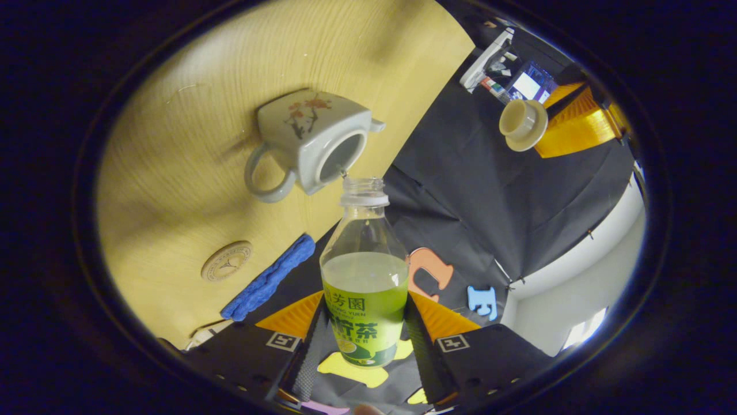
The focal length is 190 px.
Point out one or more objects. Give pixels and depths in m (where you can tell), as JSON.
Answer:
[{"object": "white teapot", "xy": [311, 144], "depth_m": 0.065}, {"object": "round wooden coaster", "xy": [225, 260]}, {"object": "teapot lid", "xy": [520, 123]}, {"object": "green-labelled water bottle", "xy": [365, 277]}]

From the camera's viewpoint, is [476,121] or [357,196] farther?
[476,121]

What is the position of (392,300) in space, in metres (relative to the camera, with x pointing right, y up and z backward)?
(0.013, -0.057, -0.095)

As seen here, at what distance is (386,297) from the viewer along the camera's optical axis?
0.301 ft

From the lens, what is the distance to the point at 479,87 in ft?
1.92

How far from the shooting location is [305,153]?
67 mm

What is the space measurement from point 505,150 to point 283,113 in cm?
99.4

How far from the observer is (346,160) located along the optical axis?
11.0 centimetres

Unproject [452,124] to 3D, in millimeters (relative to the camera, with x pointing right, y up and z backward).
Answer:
(384, 462, -705)

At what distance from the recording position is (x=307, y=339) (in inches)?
2.54

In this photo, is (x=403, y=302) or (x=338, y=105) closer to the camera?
(x=338, y=105)

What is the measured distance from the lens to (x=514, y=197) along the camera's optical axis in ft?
2.51

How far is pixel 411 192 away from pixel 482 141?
464 millimetres

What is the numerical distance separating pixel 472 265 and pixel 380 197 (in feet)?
3.30

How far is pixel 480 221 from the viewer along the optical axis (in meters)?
0.84

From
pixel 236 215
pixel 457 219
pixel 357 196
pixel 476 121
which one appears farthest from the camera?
pixel 457 219

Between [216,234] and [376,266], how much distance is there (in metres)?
0.14

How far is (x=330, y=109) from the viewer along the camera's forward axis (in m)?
0.07
